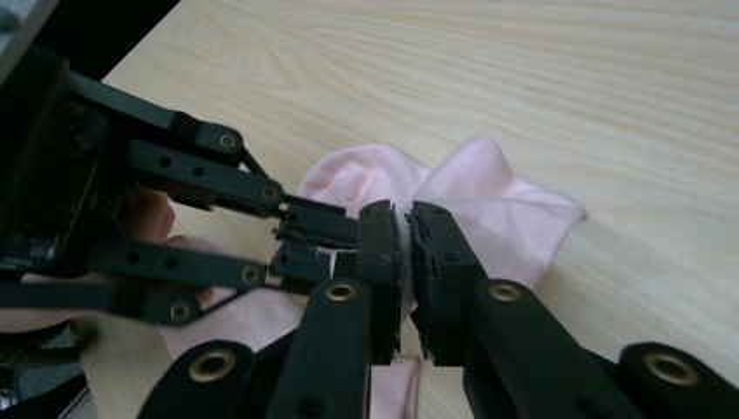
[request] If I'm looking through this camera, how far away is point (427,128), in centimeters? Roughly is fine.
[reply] 22
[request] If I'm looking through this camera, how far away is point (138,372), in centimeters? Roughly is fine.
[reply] 22
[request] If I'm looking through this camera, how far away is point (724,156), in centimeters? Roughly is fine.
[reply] 16
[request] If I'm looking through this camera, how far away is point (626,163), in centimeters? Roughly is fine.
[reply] 17
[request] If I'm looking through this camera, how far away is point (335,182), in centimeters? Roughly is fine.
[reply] 21
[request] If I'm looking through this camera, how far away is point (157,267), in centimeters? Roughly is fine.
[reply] 12
